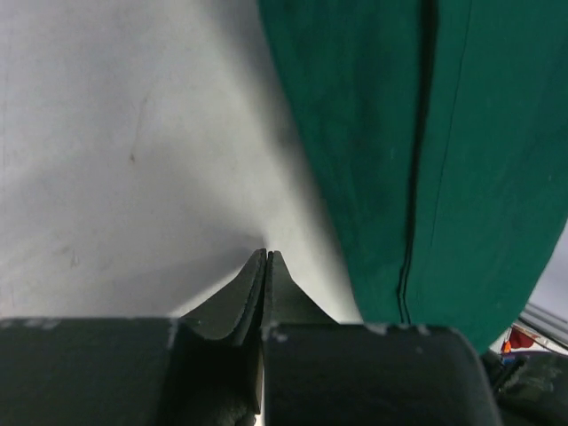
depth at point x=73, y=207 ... 9.7cm
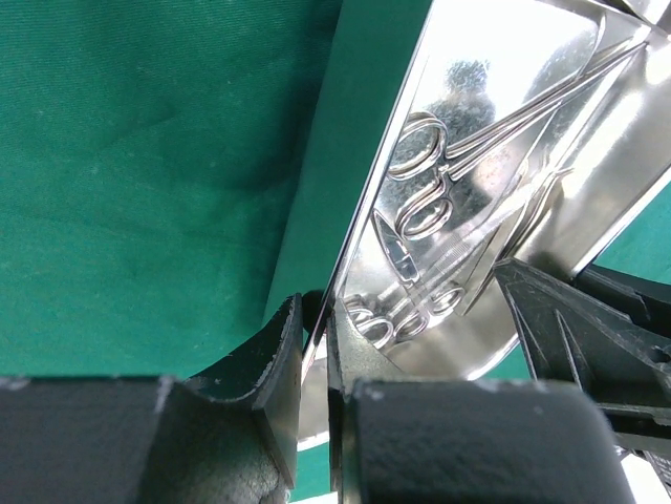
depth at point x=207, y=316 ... 21.3cm
